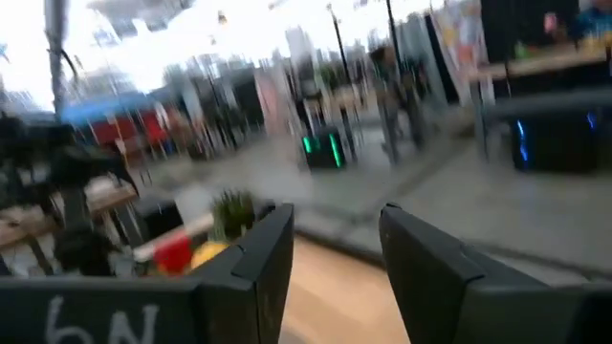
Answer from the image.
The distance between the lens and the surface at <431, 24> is 12 feet.
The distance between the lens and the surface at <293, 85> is 14 feet.
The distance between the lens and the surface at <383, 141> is 14 feet.
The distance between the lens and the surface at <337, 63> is 14 feet.
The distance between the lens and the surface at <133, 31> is 14 feet.
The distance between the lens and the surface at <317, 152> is 14 feet.
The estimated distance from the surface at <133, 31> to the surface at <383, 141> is 13 feet.
